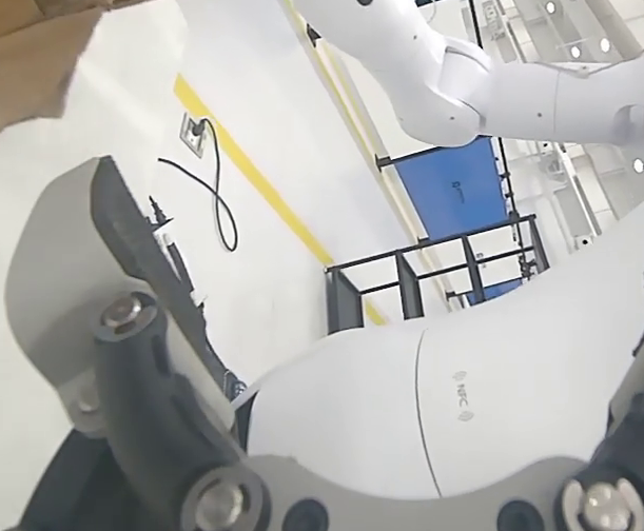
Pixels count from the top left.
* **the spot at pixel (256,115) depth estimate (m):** 2.32
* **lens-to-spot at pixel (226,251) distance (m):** 1.85
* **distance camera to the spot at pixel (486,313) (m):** 0.46
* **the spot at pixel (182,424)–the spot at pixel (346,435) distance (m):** 0.41
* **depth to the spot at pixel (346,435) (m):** 0.46
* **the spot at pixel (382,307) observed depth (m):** 3.25
